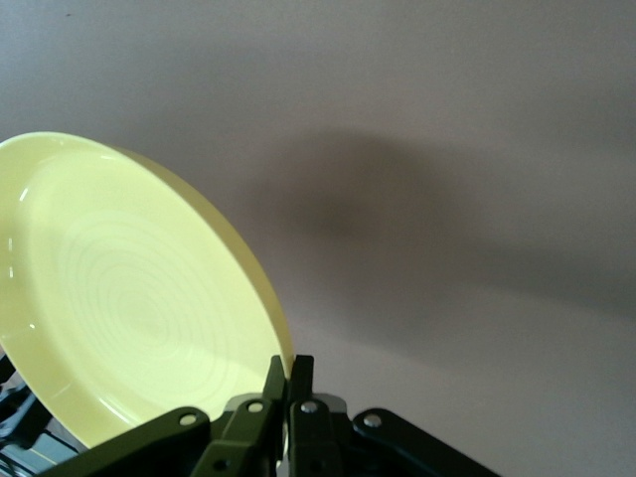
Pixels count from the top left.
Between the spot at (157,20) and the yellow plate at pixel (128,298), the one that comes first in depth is the yellow plate at pixel (128,298).
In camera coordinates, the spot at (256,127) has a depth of 12 in.
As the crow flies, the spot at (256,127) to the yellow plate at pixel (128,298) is 7 in.
